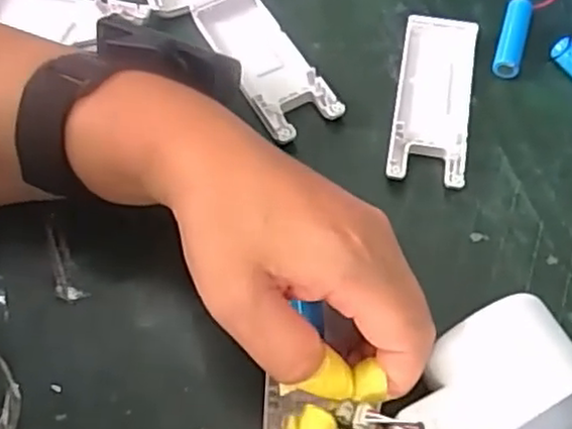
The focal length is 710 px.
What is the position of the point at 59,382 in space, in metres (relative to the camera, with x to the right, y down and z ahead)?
(-0.099, 0.073, 0.321)

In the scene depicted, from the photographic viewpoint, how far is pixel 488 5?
1.306ft

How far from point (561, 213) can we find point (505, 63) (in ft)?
0.294

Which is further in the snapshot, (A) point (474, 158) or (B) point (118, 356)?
(A) point (474, 158)

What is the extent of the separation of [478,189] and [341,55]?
11.1cm

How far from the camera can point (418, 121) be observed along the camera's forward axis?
370 mm

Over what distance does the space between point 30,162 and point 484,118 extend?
0.226 meters

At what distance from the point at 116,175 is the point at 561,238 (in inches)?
8.31

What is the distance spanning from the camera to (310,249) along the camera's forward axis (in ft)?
0.805

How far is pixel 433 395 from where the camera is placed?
0.272m

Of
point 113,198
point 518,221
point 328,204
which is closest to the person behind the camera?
point 328,204

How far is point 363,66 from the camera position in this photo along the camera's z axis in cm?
39.4

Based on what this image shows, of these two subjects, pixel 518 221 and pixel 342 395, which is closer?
pixel 342 395

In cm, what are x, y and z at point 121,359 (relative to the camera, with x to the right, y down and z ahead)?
(-7.3, 6.4, 32.4)

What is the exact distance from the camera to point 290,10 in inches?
16.26

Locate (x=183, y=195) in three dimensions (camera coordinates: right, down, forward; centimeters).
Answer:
(-3.8, -0.7, 27.0)

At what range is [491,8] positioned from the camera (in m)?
0.396

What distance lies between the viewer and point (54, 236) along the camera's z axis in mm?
347

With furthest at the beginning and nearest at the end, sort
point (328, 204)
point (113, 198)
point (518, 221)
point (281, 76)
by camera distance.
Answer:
1. point (281, 76)
2. point (518, 221)
3. point (113, 198)
4. point (328, 204)

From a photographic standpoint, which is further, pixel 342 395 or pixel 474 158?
pixel 474 158

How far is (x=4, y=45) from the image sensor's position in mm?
326

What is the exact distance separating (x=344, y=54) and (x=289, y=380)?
207 mm

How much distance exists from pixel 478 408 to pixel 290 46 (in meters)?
0.221
